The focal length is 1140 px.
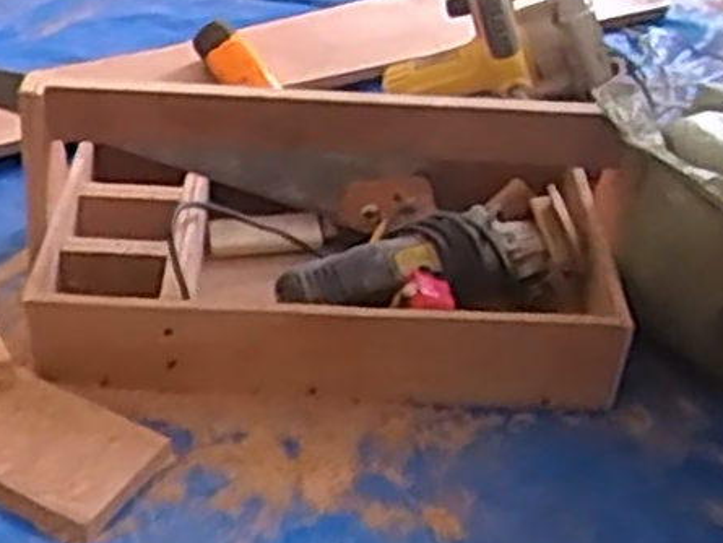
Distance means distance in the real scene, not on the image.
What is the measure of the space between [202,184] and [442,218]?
219mm

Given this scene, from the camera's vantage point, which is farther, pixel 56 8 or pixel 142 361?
pixel 56 8

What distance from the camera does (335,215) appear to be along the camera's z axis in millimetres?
1028

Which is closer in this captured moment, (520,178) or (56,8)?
(520,178)

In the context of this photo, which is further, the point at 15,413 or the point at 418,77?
the point at 418,77

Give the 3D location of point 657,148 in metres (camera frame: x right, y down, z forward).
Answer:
(0.219, -0.091, 0.852)

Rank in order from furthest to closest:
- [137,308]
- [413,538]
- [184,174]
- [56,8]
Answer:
[56,8], [184,174], [137,308], [413,538]

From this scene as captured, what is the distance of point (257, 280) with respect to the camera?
1022 millimetres

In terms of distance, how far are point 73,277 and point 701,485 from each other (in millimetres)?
523

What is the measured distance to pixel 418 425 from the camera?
893 mm

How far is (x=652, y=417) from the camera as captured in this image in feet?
2.946

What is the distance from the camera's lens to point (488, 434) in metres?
0.890

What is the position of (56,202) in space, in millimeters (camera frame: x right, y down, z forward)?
(-256, -58, 948)

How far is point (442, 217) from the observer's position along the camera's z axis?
98.4cm

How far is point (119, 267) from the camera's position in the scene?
942 mm

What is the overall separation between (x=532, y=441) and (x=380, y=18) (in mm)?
738

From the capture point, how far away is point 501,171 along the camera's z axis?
1053 mm

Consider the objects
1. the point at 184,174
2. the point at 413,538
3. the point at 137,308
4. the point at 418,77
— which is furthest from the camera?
the point at 418,77

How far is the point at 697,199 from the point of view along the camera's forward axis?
2.708 ft

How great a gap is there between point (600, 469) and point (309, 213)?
0.345m

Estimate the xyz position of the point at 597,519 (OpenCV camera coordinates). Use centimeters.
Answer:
(16.8, 17.6, 82.4)

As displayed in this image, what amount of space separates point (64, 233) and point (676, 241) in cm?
49.7

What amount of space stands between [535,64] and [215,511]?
0.582 metres
